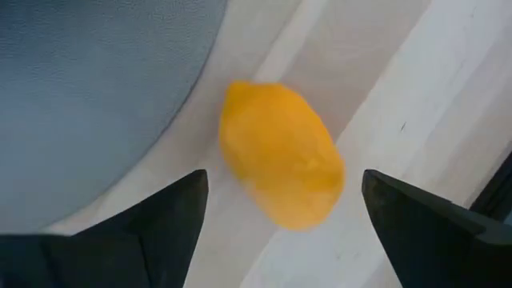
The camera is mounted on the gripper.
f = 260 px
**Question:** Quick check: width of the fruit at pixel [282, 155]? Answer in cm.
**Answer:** 4.5 centimetres

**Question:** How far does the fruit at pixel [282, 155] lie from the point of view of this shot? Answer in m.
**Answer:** 0.110 metres

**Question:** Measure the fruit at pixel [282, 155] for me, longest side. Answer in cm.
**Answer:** 7.4 centimetres

